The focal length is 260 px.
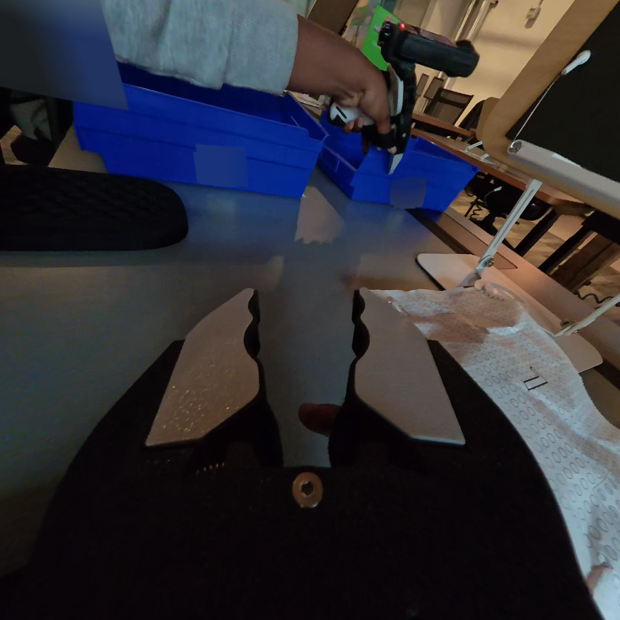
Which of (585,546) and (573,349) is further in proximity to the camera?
(573,349)

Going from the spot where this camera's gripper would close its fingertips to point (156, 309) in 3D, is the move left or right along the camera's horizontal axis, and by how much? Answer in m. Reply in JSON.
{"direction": "left", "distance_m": 0.119}

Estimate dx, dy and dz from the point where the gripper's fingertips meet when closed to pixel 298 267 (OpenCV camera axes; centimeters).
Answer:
(-1.1, -3.8, 15.2)

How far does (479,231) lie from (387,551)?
68.3 centimetres

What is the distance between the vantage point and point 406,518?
46 millimetres

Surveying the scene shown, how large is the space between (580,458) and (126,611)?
251 mm

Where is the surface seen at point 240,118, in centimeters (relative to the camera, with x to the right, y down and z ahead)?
(-8.3, -22.9, 31.1)

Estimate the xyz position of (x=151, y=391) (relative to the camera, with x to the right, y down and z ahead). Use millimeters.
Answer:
(-44, 23, 72)

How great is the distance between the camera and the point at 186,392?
0.072 meters

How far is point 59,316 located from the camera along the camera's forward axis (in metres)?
0.178

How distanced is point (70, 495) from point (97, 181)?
0.331 metres

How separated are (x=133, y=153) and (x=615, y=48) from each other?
506mm

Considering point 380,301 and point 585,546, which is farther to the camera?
point 585,546

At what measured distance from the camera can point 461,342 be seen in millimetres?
218

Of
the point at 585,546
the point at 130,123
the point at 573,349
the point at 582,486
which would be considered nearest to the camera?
the point at 585,546

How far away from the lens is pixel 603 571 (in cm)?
13.4

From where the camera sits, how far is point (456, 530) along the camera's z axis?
0.145 feet

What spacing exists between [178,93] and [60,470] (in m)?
0.549

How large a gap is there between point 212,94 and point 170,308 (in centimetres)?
43.9

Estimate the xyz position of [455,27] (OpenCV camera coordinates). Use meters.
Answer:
(2.437, -4.746, 4.367)

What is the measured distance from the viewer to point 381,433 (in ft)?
0.218

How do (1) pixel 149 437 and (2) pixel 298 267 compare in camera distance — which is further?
(2) pixel 298 267

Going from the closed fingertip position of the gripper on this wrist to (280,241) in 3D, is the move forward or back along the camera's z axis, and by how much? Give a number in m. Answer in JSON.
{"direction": "forward", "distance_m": 0.181}

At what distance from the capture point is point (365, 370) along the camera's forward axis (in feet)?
0.260

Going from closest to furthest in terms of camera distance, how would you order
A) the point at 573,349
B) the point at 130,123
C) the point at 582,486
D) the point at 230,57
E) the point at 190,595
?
the point at 190,595 → the point at 582,486 → the point at 230,57 → the point at 130,123 → the point at 573,349

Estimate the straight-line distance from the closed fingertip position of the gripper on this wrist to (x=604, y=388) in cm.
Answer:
37.3

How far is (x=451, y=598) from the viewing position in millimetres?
38
